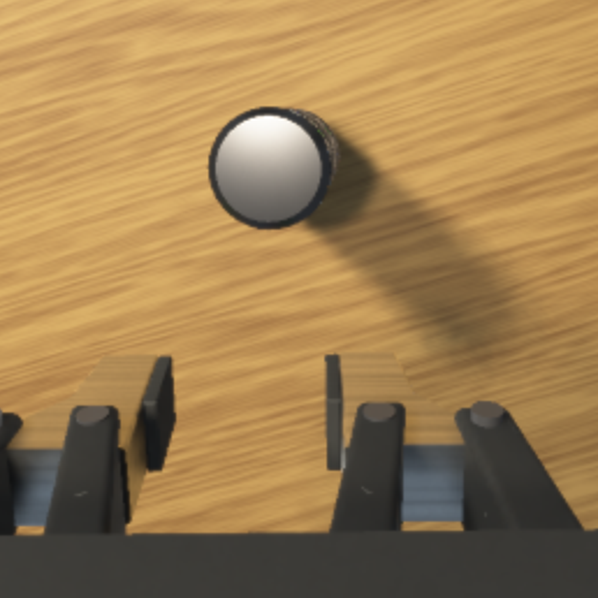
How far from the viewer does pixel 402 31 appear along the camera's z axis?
477mm

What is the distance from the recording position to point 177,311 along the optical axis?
520mm

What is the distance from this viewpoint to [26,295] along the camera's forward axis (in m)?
0.525

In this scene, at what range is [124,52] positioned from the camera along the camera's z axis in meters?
0.490

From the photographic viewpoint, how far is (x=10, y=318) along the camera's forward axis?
0.529 meters

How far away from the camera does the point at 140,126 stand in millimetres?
499

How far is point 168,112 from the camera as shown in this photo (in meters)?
0.496

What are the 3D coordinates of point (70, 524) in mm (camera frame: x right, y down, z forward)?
(-26, 25, 104)

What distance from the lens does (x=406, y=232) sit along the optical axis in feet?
1.642

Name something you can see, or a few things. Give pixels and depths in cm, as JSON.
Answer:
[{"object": "can", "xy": [272, 165], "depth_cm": 36.5}]
